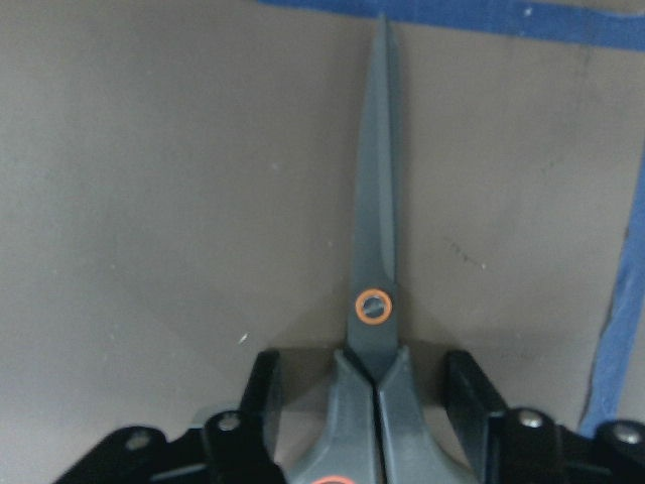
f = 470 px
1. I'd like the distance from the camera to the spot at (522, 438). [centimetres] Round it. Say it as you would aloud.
ten centimetres
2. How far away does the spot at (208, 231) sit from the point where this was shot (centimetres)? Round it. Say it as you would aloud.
fourteen centimetres
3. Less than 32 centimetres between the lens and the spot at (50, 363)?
yes
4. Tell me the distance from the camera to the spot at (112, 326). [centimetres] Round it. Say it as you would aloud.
fifteen centimetres
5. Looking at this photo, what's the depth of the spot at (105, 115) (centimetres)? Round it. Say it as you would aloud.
fourteen centimetres
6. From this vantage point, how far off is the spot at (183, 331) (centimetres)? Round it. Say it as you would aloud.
fifteen centimetres
